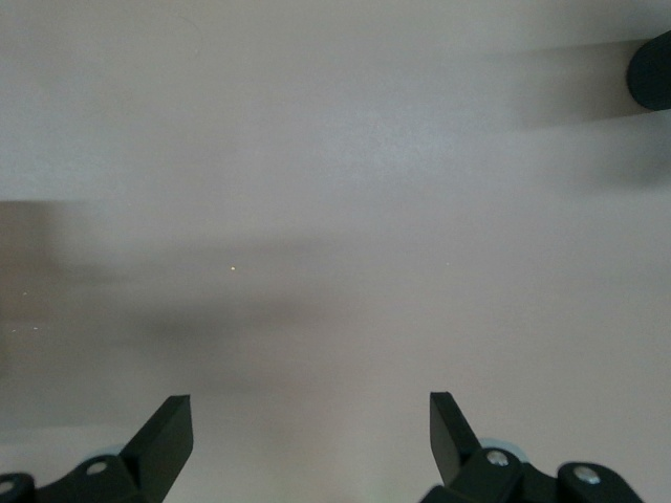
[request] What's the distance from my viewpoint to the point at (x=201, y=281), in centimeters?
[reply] The point at (x=201, y=281) sits about 59.0 centimeters away.
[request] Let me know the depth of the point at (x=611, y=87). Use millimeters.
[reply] Around 540 millimeters.
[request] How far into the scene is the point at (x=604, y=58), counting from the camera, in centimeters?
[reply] 53.4 centimeters.
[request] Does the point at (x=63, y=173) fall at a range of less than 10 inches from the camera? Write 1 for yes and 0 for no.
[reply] 0
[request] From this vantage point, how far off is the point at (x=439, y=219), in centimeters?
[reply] Close to 57.3 centimeters.
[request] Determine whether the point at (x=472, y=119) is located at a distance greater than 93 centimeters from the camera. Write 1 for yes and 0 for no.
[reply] 0
